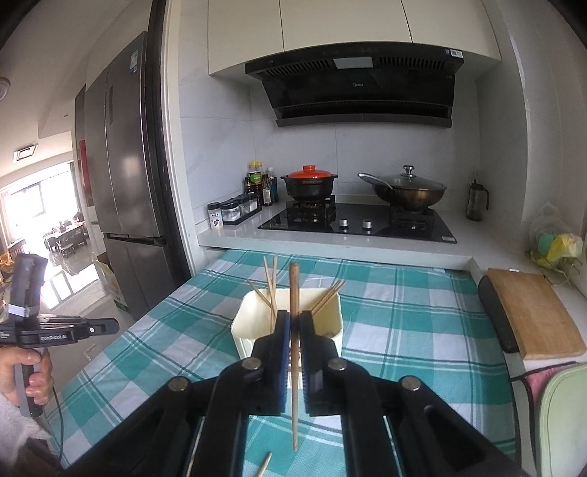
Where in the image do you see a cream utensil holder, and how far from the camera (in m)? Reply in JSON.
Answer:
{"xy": [245, 327], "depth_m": 0.361}

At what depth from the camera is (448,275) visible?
60.3cm

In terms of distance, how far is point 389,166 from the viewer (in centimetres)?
111.9

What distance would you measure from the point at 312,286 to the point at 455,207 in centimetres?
94.8

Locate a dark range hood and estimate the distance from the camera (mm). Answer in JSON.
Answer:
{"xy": [359, 87], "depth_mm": 882}

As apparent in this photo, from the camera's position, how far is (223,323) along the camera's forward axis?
1.695 feet

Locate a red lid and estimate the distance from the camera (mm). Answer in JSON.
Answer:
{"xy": [310, 174], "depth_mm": 979}

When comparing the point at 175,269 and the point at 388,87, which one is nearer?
the point at 388,87

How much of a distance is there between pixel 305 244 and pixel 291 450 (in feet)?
2.035

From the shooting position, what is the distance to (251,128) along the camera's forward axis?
1285 mm

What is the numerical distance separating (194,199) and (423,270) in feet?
2.933

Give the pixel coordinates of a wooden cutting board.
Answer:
[535,315]

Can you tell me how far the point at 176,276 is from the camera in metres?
1.025

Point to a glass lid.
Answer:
(413, 180)

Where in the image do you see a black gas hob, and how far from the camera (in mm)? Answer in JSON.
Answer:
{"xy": [359, 222], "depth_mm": 917}

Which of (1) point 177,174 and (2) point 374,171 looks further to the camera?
(2) point 374,171

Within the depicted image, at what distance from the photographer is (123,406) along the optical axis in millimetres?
271

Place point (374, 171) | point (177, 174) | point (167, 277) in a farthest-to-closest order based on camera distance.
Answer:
1. point (374, 171)
2. point (167, 277)
3. point (177, 174)

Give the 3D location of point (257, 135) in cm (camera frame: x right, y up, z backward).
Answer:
(-20.9, 61.3, -130.9)

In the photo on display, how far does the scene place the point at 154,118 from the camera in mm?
740

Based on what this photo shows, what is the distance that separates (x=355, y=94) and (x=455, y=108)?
1.771 feet

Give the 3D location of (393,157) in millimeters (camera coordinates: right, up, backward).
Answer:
(508, 421, -1095)

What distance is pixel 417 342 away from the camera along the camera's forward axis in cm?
40.1
